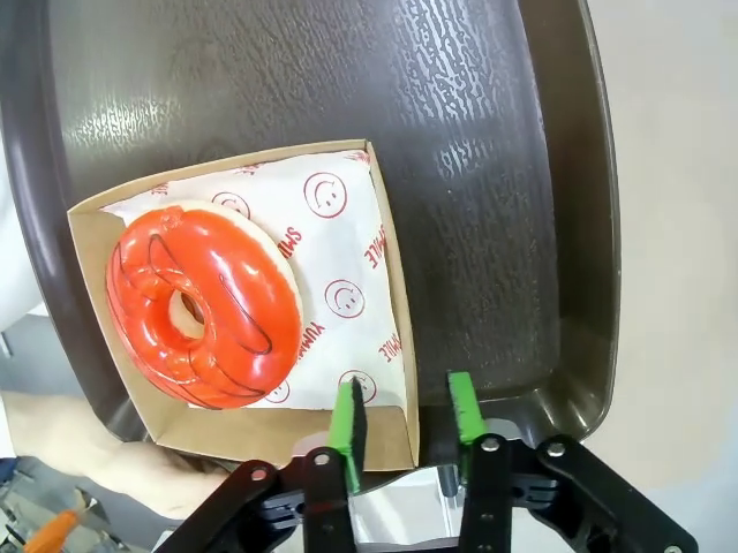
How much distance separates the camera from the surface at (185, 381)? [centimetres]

16.3

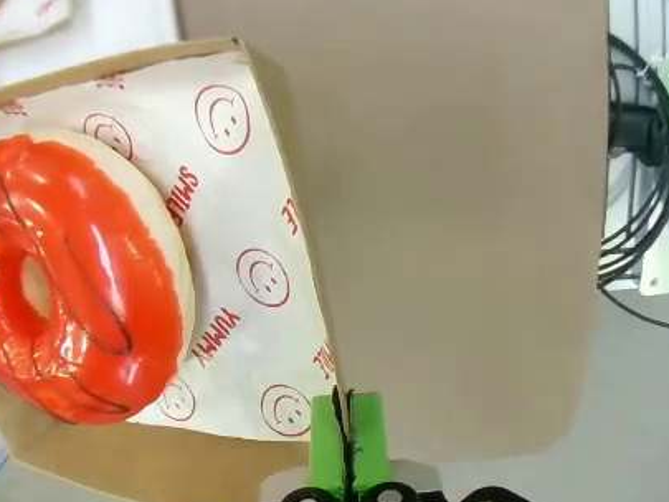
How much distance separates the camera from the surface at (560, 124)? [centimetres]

37.2

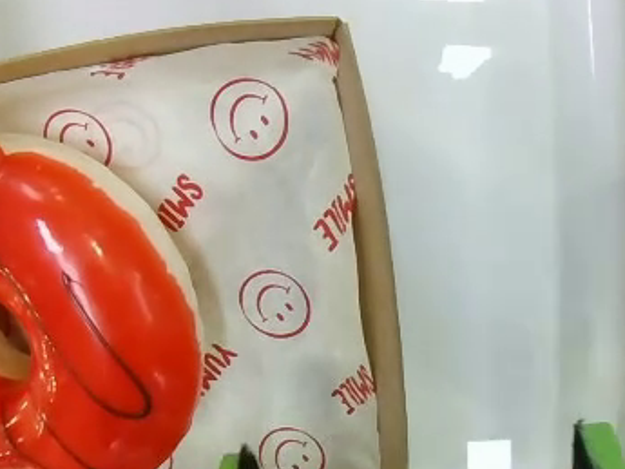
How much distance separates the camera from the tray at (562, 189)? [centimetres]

13.6

